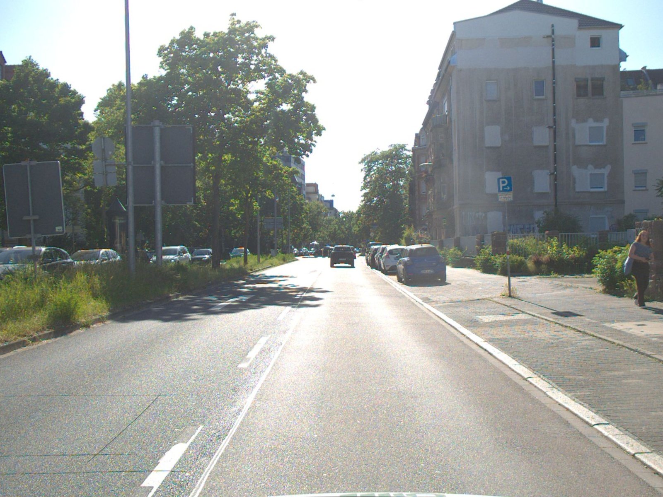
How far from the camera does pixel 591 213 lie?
176 ft

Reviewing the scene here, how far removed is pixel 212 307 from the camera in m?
16.4

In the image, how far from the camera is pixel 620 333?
1065cm

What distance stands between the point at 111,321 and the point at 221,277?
46.1ft

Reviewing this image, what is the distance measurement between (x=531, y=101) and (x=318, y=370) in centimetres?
5066

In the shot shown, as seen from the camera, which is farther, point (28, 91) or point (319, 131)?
point (28, 91)

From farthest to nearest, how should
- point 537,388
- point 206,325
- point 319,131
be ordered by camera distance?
1. point 319,131
2. point 206,325
3. point 537,388

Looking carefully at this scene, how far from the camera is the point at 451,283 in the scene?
25.5 m

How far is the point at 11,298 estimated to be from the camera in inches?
440

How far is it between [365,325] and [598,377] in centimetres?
597

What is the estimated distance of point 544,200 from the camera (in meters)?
54.3

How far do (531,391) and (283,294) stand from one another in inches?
559

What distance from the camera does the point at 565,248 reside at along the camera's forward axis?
28325 mm

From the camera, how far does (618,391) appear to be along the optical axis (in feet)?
22.9

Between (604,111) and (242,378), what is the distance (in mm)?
53239

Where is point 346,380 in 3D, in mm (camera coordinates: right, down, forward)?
(176, 1451, 7697)

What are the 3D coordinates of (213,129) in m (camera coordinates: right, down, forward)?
(-5.24, -5.07, 29.99)

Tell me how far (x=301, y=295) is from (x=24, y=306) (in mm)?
9778

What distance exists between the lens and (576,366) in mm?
8433

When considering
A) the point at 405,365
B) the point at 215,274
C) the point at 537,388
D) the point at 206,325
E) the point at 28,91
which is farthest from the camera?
the point at 28,91

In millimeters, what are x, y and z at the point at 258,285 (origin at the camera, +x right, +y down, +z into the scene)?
(-2704, 1340, 25107)

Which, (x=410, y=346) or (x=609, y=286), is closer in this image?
(x=410, y=346)

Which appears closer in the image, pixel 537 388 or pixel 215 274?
pixel 537 388
